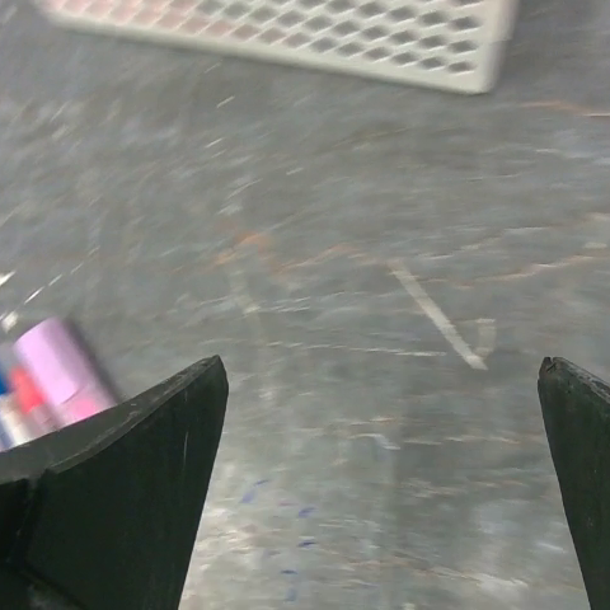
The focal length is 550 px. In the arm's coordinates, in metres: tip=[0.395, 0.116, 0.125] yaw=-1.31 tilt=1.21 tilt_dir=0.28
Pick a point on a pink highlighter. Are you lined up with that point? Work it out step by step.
Pink highlighter: pixel (51, 355)
Spot straight below the gripper: (394, 419)
Error right in the image ≈ -0.162 m
Error up in the image ≈ 0.029 m
Image right, in the arm's axes = (cos(yaw), sin(yaw)) = (cos(-1.31), sin(-1.31)) = (0.258, -0.966)
Image up, in the arm's axes = (-sin(yaw), cos(yaw)) = (0.966, 0.258)
Move = error right × image right + error up × image up = -0.162 × (0.258, -0.966) + 0.029 × (0.966, 0.258) = (-0.014, 0.164) m
Target = tip + move = (0.395, 0.116) + (-0.014, 0.164) = (0.381, 0.280) m
Length of the move = √((-0.014)² + 0.164²) = 0.165 m
Lined up (within 0.02 m)? 0.165 ≥ 0.02, so no
